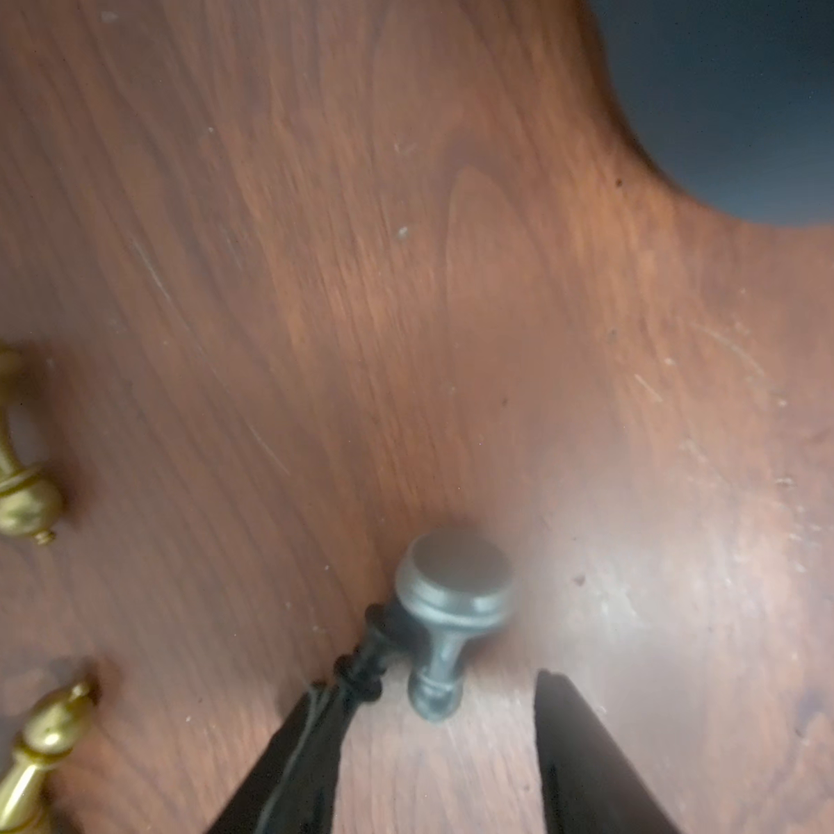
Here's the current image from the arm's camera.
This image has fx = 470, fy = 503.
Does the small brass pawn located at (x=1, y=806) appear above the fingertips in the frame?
no
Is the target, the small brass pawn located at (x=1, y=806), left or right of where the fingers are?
left
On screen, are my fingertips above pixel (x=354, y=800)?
yes
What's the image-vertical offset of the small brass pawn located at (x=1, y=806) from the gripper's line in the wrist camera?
3.4 cm down
